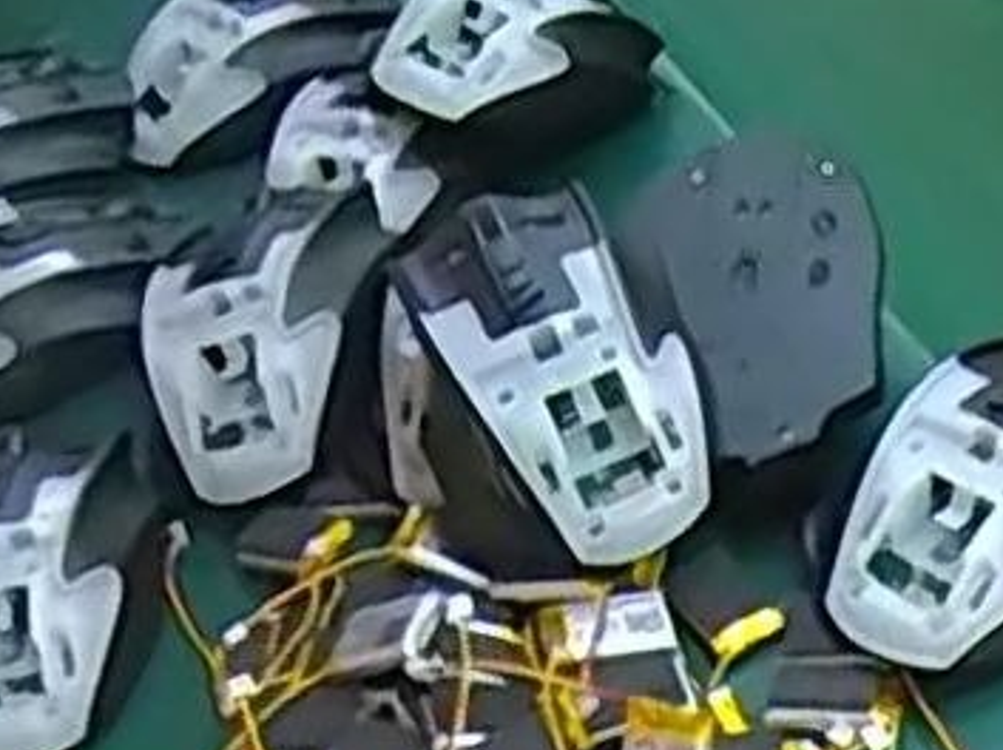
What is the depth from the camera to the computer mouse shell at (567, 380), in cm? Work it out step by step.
Edges: (547, 191), (547, 578)
Physical span parallel to the image plane ≈ 10.2 cm
Span in the image = 578 - 191 = 387 px
Focal length ≈ 1940 px
Distance = focal length × physical span / span in the image = 1940 × 10.2 / 387 = 51.1 cm
